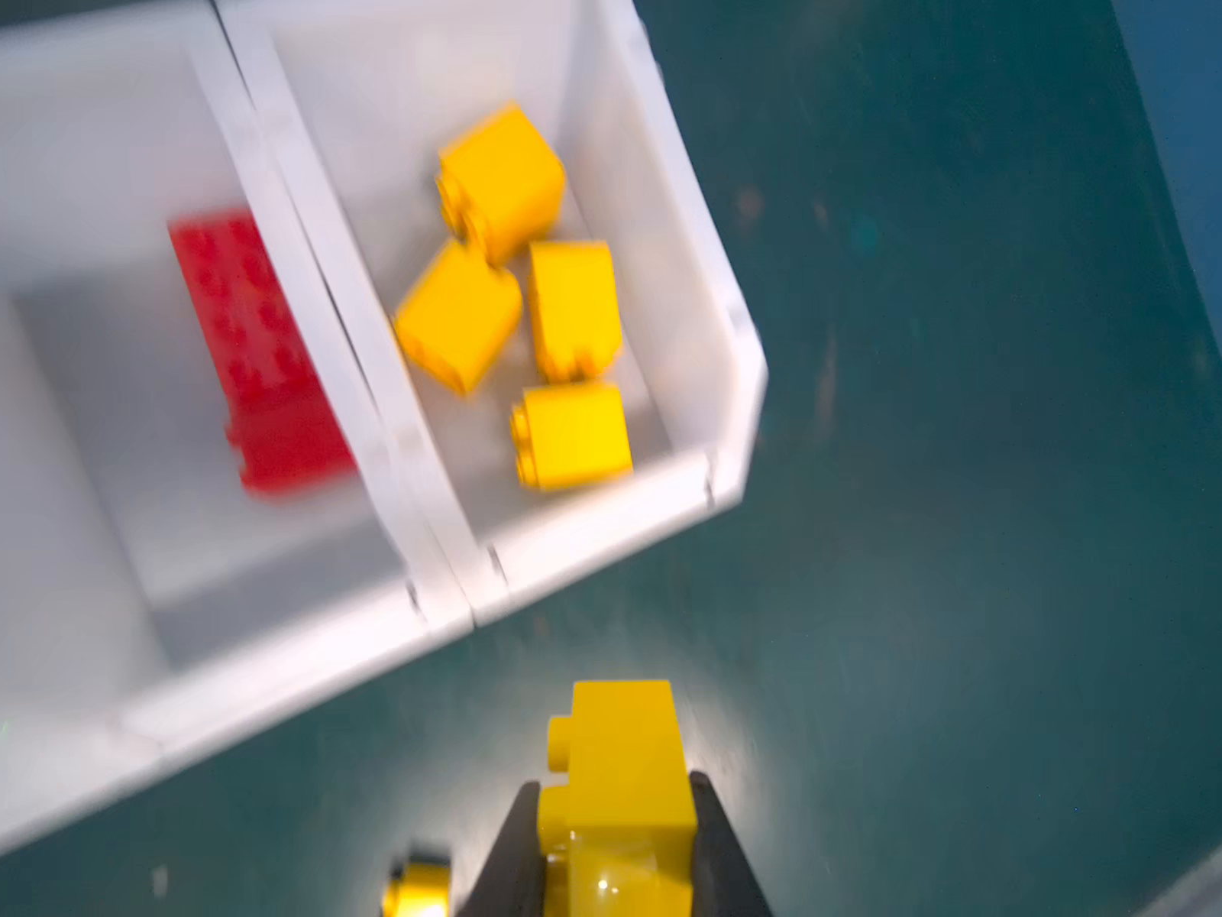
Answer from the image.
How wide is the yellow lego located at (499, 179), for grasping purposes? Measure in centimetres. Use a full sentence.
To grasp the yellow lego located at (499, 179), the gripper must open about 4.8 centimetres.
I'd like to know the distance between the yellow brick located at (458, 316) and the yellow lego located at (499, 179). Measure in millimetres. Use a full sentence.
Going straight from the yellow brick located at (458, 316) to the yellow lego located at (499, 179) covers 50 millimetres.
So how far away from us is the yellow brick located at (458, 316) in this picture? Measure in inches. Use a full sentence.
The distance from the camera to the yellow brick located at (458, 316) is 7.5 inches.
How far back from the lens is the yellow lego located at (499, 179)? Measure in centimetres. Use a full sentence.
Relative to the camera, the yellow lego located at (499, 179) sits at a depth of 19.2 centimetres.
